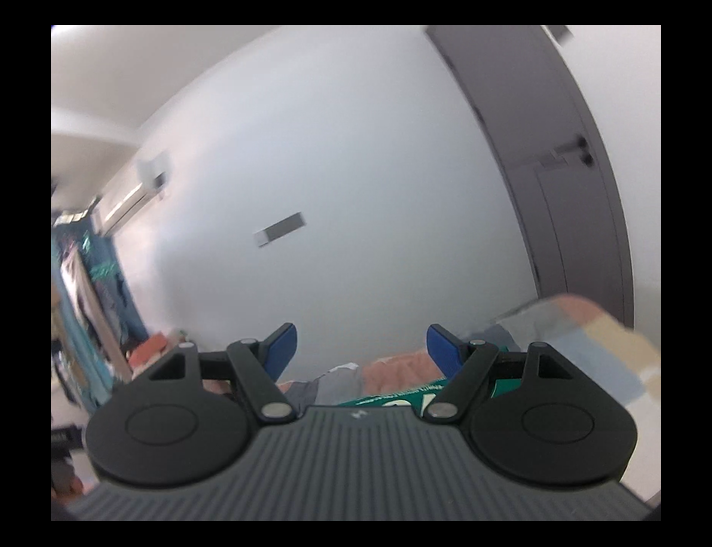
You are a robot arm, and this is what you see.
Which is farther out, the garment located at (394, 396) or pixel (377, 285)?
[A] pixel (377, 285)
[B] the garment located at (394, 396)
[A]
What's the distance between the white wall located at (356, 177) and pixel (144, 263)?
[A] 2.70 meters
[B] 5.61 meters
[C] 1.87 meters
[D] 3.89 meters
[C]
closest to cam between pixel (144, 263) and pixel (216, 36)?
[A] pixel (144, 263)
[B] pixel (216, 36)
[B]
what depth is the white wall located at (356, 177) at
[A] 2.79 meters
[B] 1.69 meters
[B]
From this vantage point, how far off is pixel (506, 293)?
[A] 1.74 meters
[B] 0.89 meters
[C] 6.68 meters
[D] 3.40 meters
[A]
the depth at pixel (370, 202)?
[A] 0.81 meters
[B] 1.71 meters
[B]
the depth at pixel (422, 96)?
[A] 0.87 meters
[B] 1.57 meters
[B]
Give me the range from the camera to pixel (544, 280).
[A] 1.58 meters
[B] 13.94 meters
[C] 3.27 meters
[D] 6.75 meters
[A]
